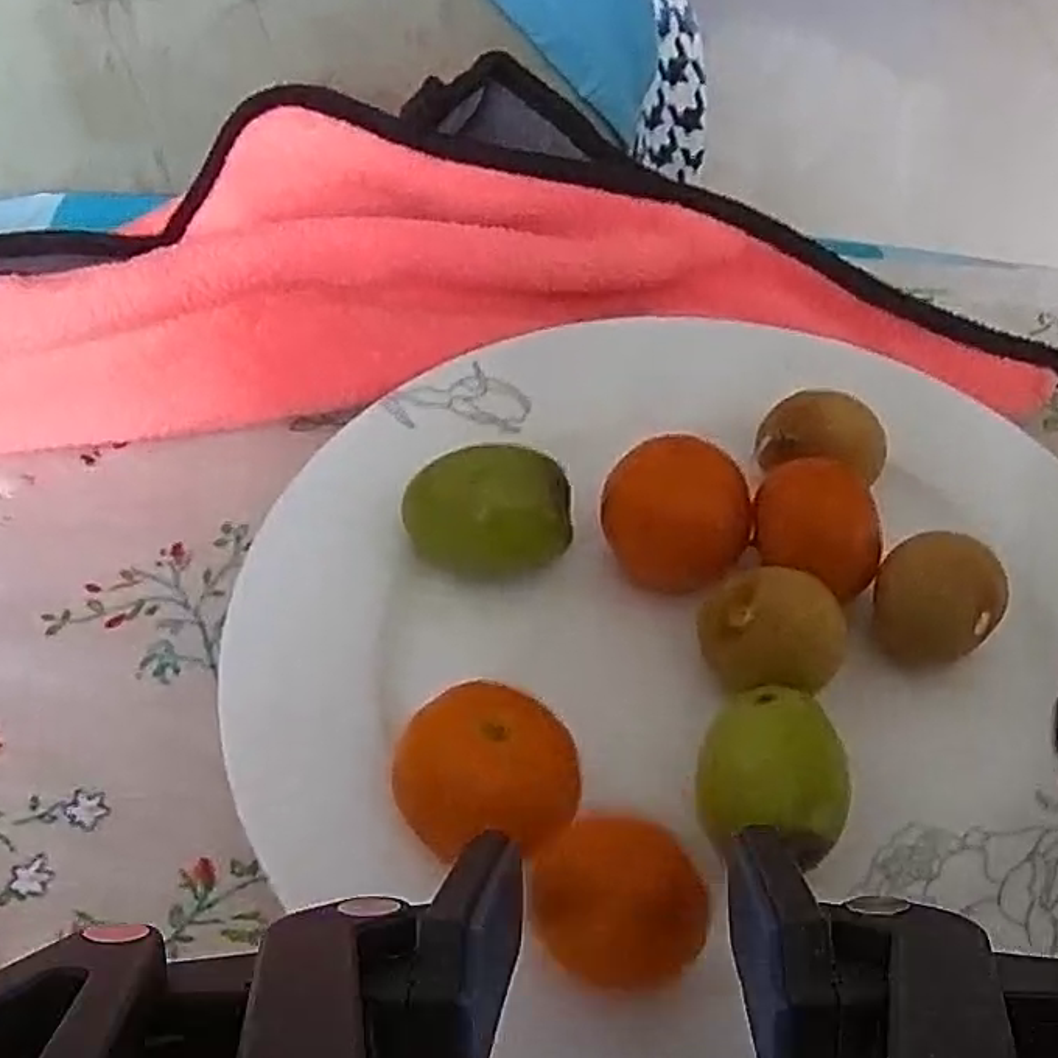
[request] Using the wrist camera's axes, express the position of the soft coral towel located at <341, 249> relative to the green fruit located at <489, 509> as left/right, up/down and forward/back distances. In centimeters, please. Count left and up and forward as positive. Return JSON.
[reply] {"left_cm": 4.4, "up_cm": 6.9, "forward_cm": 4.4}
[request] Determine whether the round white plate located at <341, 629> must move left or right to become horizontally centred in the image. Return JSON.
[reply] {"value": "right"}
[request] Is the green fruit located at <489, 509> thinner than 2.1 cm across? Return JSON.
[reply] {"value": false}
[request] The round white plate located at <341, 629> stays where it is. Does the soft coral towel located at <341, 249> need to move up or down in the image to get there? Return JSON.
[reply] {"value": "down"}
